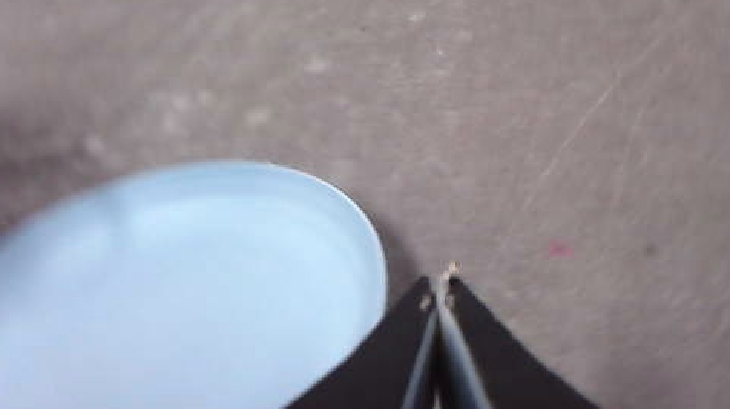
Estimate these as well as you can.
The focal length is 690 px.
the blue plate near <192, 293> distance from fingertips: 0.208 m
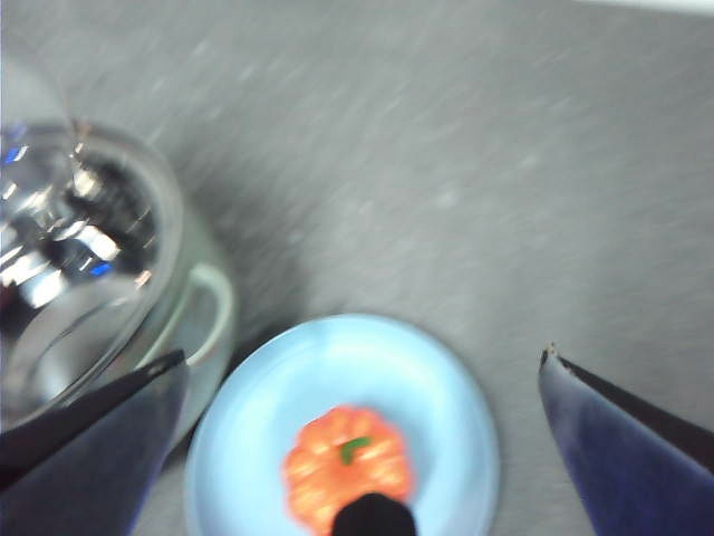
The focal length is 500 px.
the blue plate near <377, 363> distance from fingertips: 0.254 m
